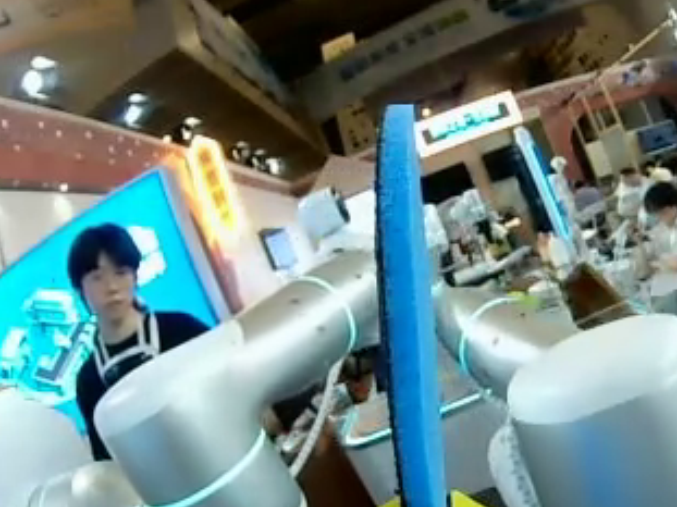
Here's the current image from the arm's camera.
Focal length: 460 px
From where the camera sits, does pixel 96,194 lie nearer than pixel 665,68? Reply YES or NO.
YES
How far do you reckon pixel 229,79 is from pixel 129,107?
1.24 m
Distance from camera to pixel 48,262: does it exceed 2.9 m? Reply YES or NO.
NO
Would you say pixel 129,107 or pixel 229,79 is farther from the camera?
pixel 229,79
At what distance from the camera does pixel 140,33 appear?
4.12 m
